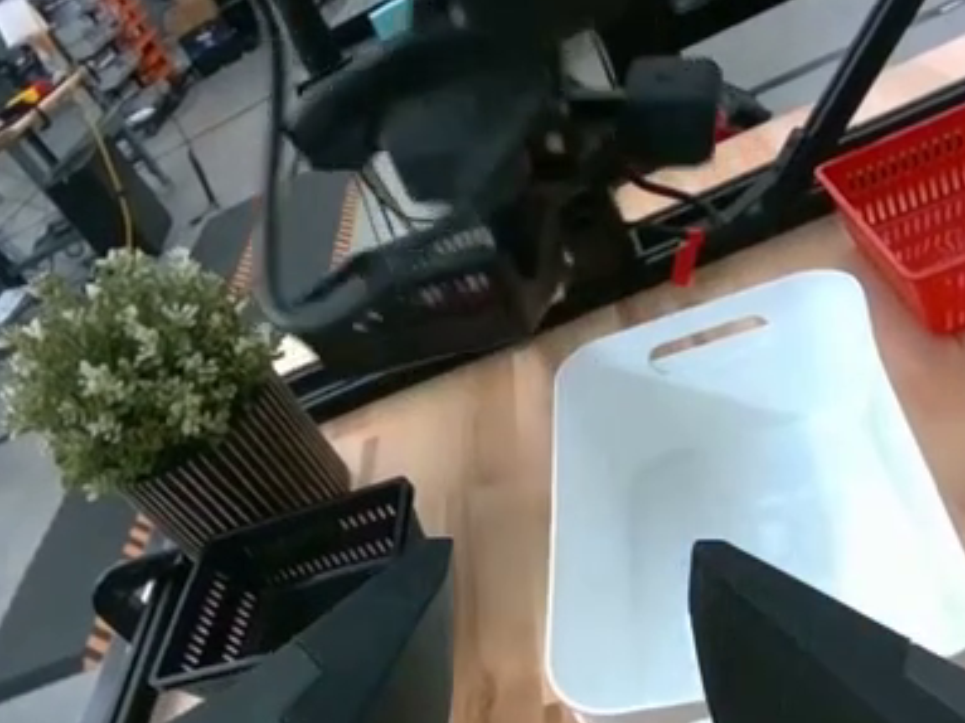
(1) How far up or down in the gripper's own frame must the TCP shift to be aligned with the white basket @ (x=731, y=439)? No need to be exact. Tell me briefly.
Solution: It's 94 millimeters down in the gripper's frame.
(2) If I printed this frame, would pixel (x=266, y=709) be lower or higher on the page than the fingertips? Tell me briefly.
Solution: Pixel (x=266, y=709) is lower in the frame.
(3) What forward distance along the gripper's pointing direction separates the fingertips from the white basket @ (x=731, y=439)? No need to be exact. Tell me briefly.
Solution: 303 millimeters.
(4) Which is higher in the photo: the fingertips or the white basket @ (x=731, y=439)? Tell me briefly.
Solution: In the photo, the white basket @ (x=731, y=439) appears higher than the fingertips.
